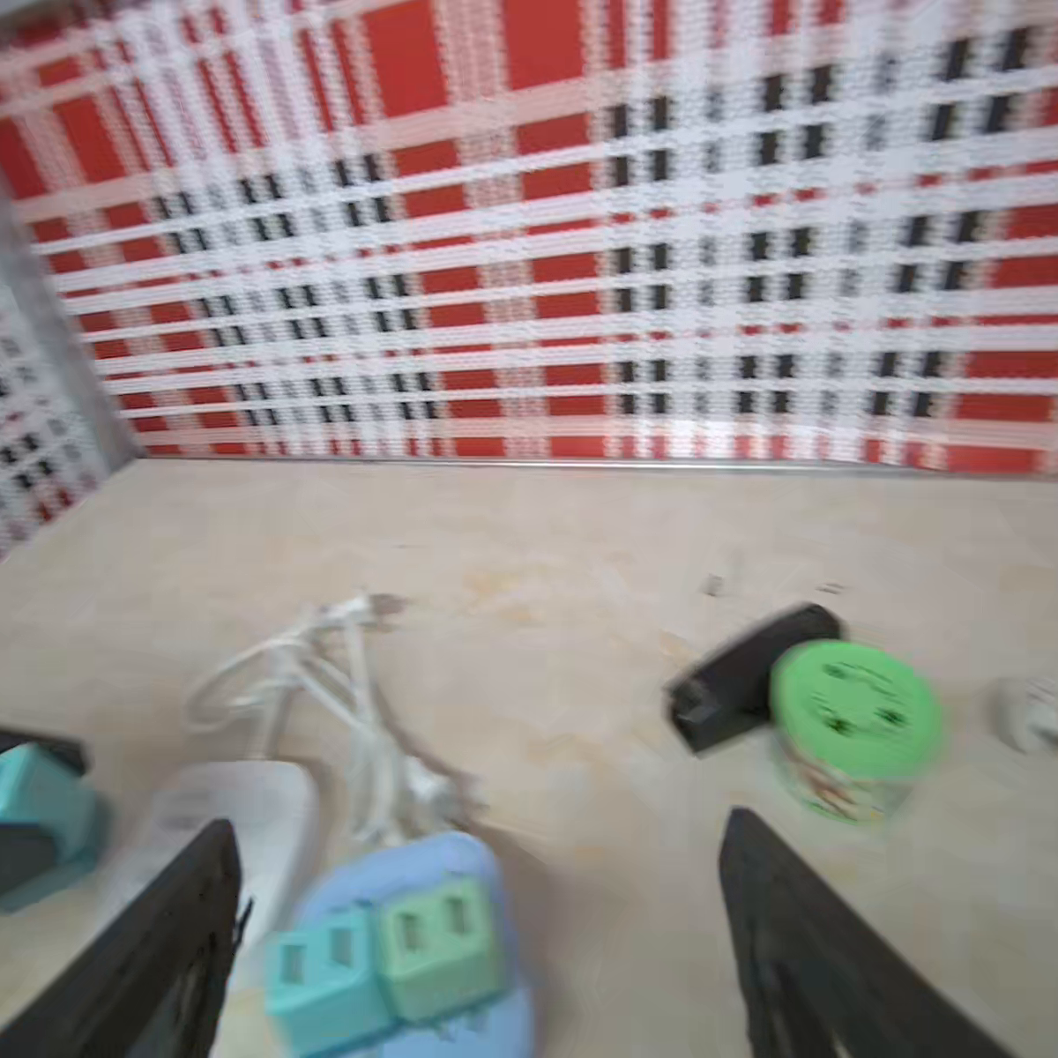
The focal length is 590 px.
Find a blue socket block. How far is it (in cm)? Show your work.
Pixel: (330, 1008)
Edge pixels: (266, 995), (376, 972)
Size in the image = √((376 - 266)² + (995 - 972)²) = 112 px
Actual size ≈ 4.0 cm
Depth = focal length × actual size / size in the image = 590 × 4.0 / 112 = 21.1 cm
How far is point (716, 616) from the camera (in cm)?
40.8
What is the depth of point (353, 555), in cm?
54.0
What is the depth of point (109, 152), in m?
0.613
